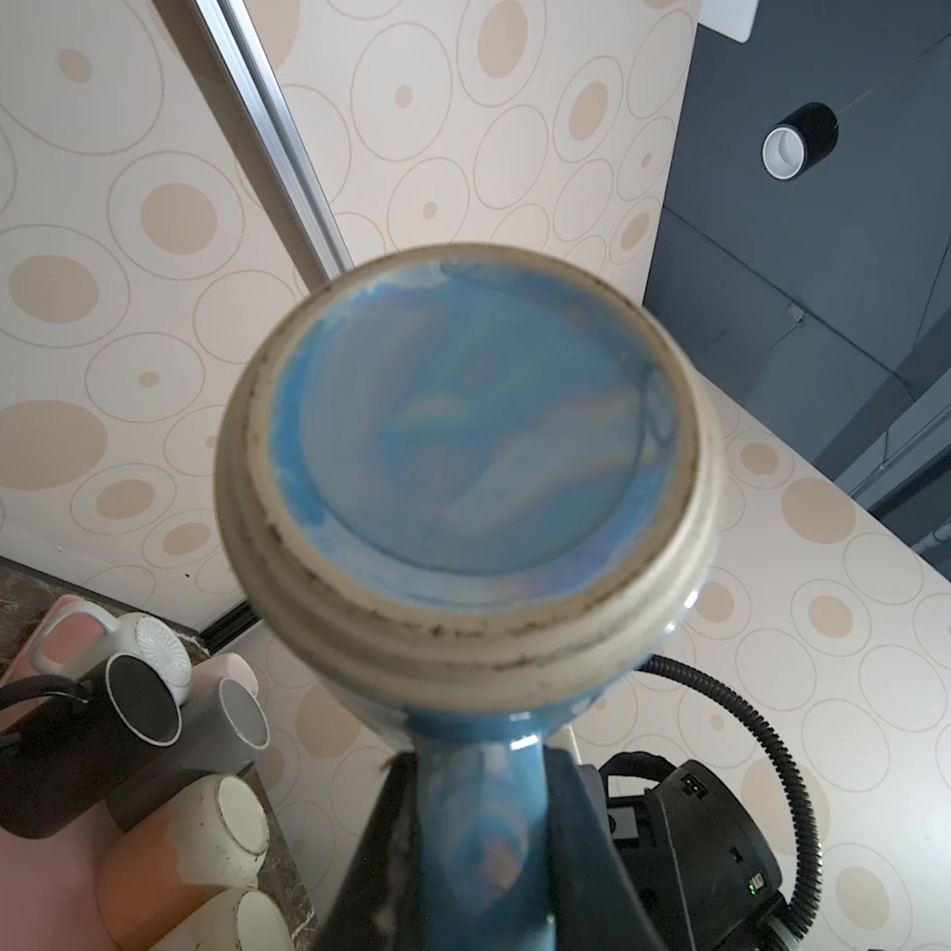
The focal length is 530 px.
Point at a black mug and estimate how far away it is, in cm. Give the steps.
Pixel: (59, 761)
Edge pixels: (27, 677), (108, 793)
Size in pixels = sqrt((108 - 27)^2 + (793 - 677)^2) = 141 px
True size: about 10.1 cm
Depth = focal length * true size / size in pixels = 530 * 10.1 / 141 = 38.0 cm
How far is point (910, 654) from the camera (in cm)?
73.5
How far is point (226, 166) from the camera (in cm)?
44.3
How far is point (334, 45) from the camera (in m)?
0.429
